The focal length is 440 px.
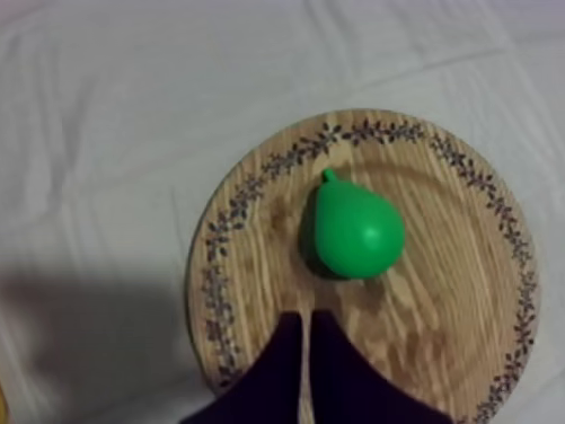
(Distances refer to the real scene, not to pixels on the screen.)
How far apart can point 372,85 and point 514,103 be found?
172 millimetres

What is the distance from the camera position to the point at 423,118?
0.392 meters

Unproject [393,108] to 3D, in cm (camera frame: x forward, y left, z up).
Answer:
(40.7, -10.7, 10.0)

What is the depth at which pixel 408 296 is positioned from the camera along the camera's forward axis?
36.0cm

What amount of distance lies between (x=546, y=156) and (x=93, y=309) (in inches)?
18.81

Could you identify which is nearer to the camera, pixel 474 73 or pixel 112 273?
pixel 112 273

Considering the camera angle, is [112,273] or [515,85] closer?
[112,273]

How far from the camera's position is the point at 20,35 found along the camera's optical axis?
392 mm

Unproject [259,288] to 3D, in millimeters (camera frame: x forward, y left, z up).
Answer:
(345, 18, -61)

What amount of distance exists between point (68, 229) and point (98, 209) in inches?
1.31

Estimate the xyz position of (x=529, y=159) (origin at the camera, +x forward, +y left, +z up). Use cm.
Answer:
(41.2, -26.4, 5.7)

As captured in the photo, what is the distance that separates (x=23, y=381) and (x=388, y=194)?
0.366 metres

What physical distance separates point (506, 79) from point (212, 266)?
14.92 inches

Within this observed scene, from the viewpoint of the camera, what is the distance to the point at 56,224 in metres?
0.347

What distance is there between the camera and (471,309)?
14.24 inches

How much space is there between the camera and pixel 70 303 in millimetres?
332

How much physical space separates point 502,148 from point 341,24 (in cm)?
21.4

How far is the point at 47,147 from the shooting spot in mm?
364

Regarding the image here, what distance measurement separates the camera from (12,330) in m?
0.318

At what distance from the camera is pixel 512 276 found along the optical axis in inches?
14.49
